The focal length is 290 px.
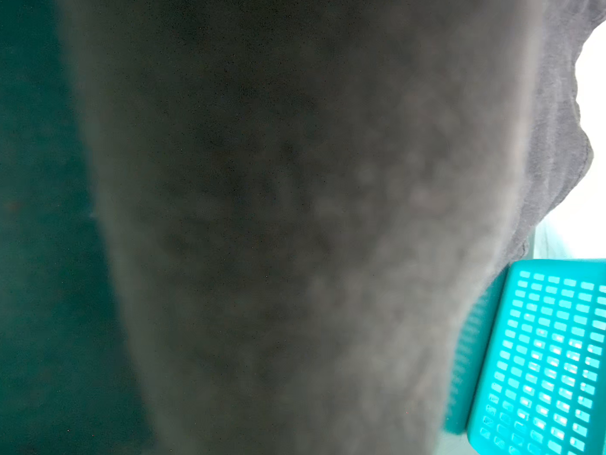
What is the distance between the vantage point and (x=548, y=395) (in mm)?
251

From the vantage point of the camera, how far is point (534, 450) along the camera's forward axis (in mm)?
242

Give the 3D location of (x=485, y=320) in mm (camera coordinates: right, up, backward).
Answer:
(204, -97, -311)

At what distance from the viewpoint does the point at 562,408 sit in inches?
9.39

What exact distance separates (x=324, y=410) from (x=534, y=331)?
12.81 inches

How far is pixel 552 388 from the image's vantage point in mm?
251

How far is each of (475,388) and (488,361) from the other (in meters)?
0.033

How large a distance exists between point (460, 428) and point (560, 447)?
91 mm

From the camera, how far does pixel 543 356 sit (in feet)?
0.878

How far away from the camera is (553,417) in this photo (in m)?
0.241

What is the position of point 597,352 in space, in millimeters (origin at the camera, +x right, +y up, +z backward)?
(256, -102, -236)

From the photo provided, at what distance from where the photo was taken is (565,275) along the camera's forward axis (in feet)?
0.917

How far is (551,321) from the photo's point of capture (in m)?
0.273

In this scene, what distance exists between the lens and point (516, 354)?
0.287m

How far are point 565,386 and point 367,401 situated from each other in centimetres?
29.8

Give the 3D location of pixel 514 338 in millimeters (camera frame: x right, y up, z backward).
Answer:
(226, -110, -295)
